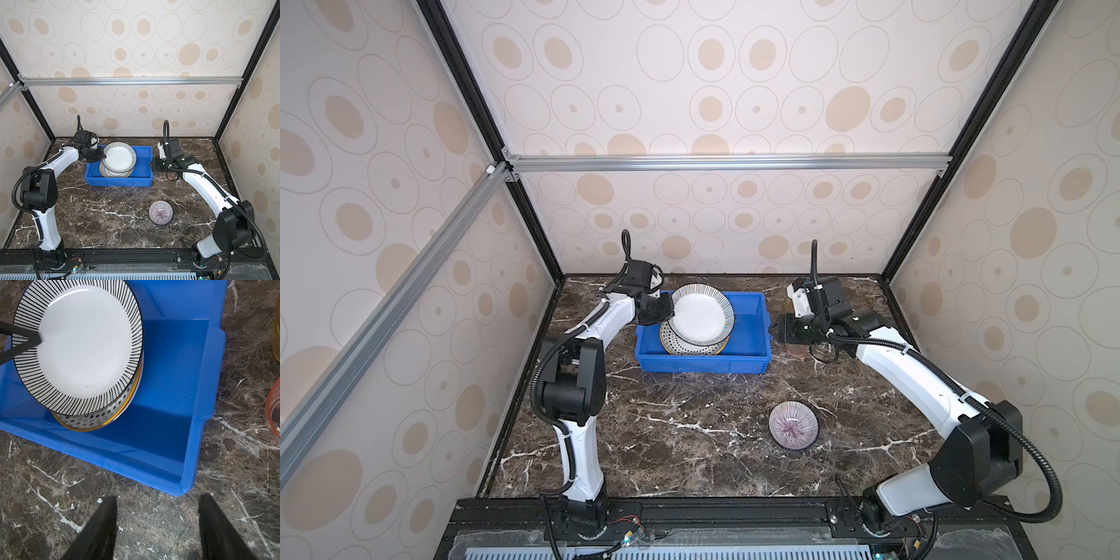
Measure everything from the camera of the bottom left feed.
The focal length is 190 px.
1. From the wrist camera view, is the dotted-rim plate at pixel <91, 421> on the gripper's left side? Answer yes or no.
yes
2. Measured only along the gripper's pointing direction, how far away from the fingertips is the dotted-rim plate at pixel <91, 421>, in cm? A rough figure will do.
19 centimeters
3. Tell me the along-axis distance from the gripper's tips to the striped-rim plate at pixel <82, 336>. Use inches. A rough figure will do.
10 inches
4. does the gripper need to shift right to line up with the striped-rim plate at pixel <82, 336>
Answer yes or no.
no
